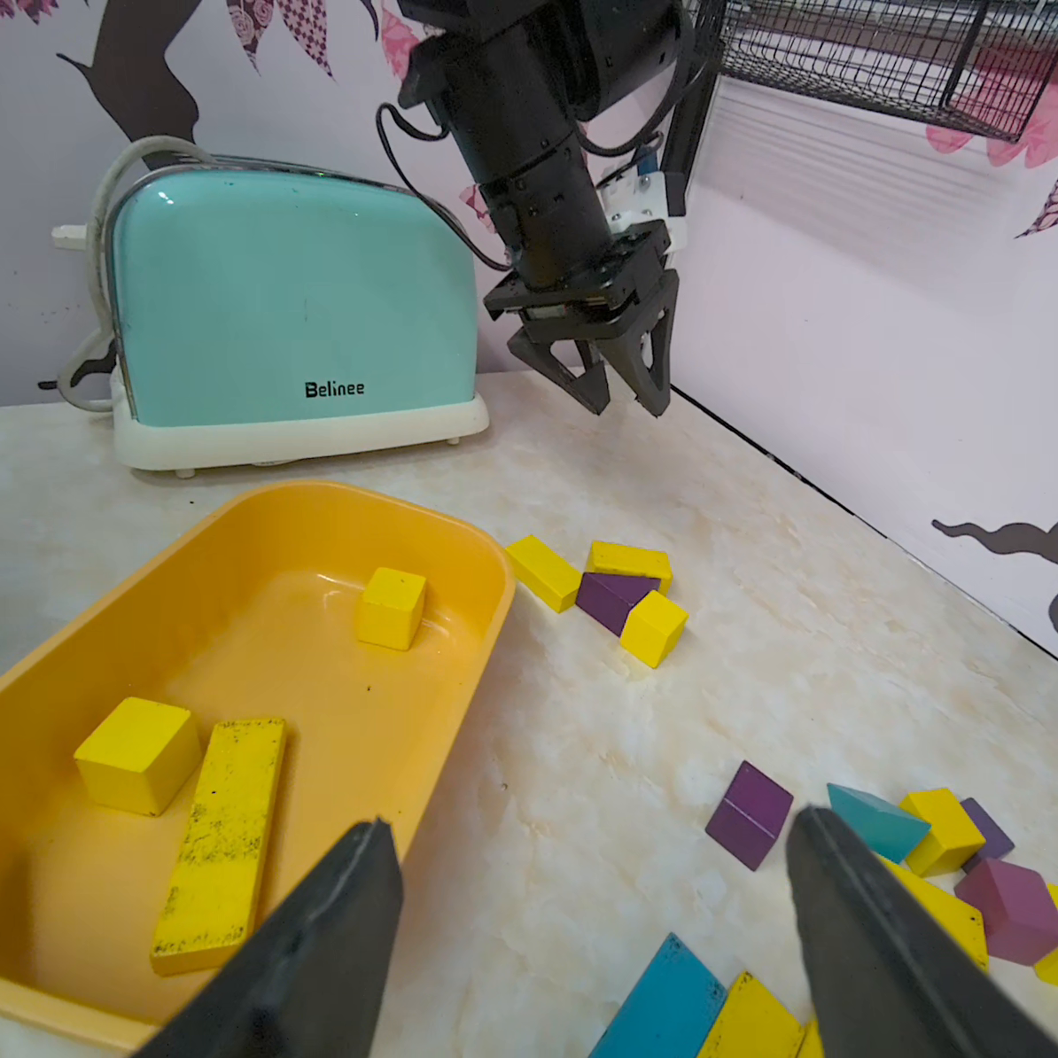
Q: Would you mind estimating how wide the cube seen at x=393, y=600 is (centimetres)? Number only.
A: 3.5
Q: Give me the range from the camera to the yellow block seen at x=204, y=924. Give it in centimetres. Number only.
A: 21.5
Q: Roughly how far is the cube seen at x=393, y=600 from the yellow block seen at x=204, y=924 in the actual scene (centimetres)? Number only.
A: 15.7
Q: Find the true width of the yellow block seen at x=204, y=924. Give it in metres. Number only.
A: 0.032
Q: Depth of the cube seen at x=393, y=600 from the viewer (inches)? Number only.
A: 13.4
